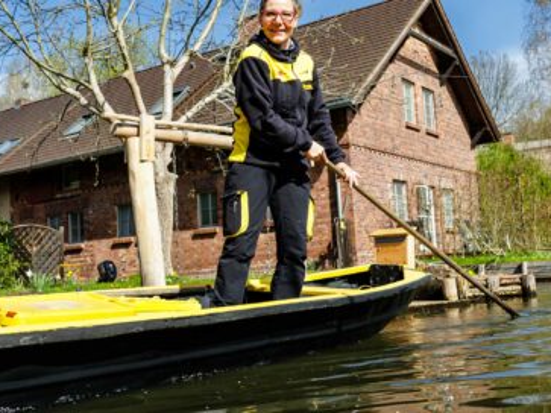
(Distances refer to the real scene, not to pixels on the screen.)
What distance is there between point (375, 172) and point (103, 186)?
23.4 feet

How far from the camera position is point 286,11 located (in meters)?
4.50

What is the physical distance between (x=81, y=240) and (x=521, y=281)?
1344 cm

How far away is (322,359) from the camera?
14.4 feet

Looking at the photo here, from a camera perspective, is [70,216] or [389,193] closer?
[389,193]

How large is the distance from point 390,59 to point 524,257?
5.41 m

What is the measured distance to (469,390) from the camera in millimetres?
2952

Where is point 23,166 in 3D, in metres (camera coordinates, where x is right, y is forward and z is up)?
(-6.64, 20.60, 1.07)

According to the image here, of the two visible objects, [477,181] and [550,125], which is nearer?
[477,181]

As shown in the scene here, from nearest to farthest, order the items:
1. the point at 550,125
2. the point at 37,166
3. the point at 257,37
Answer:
1. the point at 257,37
2. the point at 37,166
3. the point at 550,125

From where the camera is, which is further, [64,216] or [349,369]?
[64,216]

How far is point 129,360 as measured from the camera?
11.5 ft

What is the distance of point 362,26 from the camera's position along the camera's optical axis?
1782 centimetres

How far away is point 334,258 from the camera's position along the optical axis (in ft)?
50.2

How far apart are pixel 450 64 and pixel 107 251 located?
10.1m

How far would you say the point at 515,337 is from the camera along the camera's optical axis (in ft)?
15.7

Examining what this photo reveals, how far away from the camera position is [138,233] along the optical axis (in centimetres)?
686

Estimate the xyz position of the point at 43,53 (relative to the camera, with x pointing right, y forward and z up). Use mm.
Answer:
(-4039, 13567, 2666)

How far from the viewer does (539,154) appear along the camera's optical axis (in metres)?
34.6

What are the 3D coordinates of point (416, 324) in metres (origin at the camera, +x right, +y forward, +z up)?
(1.27, 6.71, -1.06)

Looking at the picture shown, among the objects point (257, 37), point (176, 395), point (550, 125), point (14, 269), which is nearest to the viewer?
point (176, 395)

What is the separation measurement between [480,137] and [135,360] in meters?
19.3

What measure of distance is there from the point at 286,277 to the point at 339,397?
1.65m
